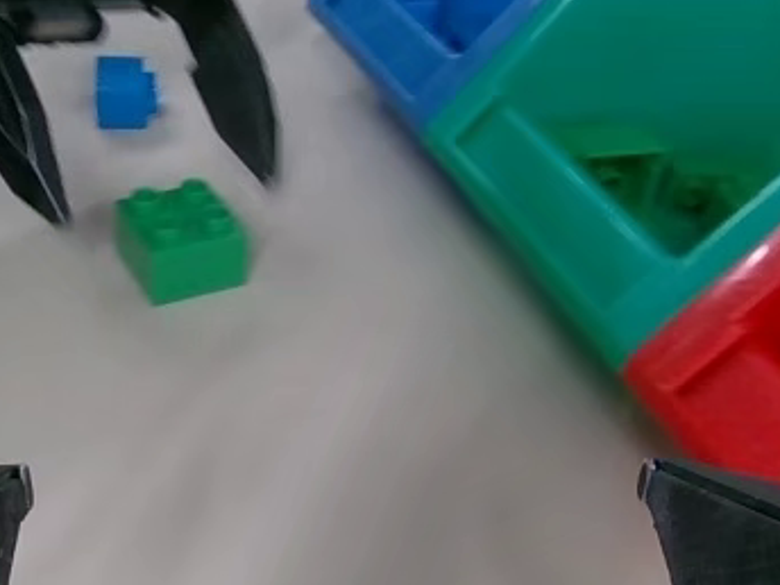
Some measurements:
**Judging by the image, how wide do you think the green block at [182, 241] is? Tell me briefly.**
roughly 3.9 centimeters

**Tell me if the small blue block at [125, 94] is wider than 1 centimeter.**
Yes.

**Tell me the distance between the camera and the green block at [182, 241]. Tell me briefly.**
About 26.6 centimeters.

